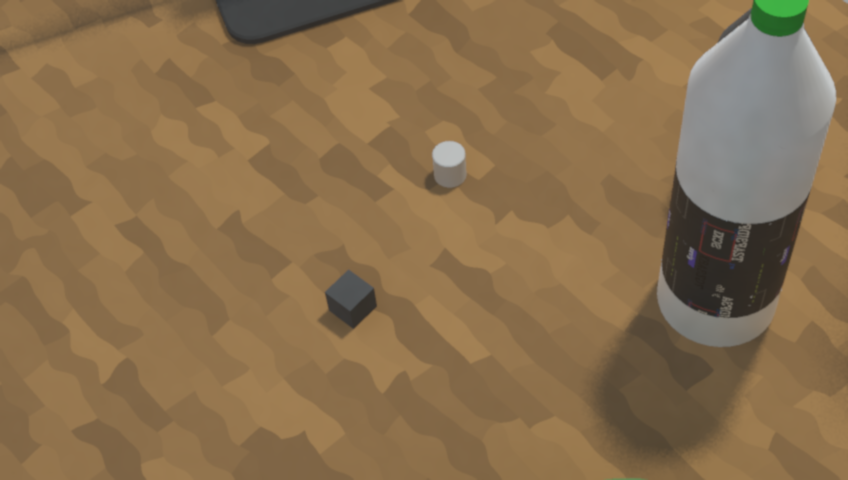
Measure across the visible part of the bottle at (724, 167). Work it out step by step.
Real size: about 8.5 cm
Opposite edges: (676, 160), (812, 181)
Apparent size = sqrt((812 - 676)^2 + (181 - 160)^2) = 138 px
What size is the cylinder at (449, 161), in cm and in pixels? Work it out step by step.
Real size: about 3.6 cm
Opposite edges: (449, 141), (449, 186)
Apparent size = 186 - 141 = 45 px
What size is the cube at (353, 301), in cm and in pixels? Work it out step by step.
Real size: about 3.5 cm
Opposite edges: (335, 282), (367, 315)
Apparent size = sqrt((367 - 335)^2 + (315 - 282)^2) = 46 px
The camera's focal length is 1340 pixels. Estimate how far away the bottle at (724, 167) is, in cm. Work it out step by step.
Depth = focal length * real size / apparent size = 1340 * 8.5 / 138 = 82.5 cm
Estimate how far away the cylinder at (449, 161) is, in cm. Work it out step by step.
Depth = focal length * real size / apparent size = 1340 * 3.6 / 45 = 107.2 cm
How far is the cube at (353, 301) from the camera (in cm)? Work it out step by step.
Depth = focal length * real size / apparent size = 1340 * 3.5 / 46 = 102.0 cm
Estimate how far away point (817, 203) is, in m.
1.05
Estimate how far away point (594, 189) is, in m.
1.07
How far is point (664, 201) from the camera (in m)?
1.06
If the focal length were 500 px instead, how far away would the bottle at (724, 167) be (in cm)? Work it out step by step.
Depth = focal length * real size / apparent size = 500 * 8.5 / 138 = 30.8 cm
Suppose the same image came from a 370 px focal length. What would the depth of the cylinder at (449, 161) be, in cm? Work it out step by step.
Depth = focal length * real size / apparent size = 370 * 3.6 / 45 = 29.6 cm
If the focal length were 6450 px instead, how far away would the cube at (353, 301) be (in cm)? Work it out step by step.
Depth = focal length * real size / apparent size = 6450 * 3.5 / 46 = 490.8 cm
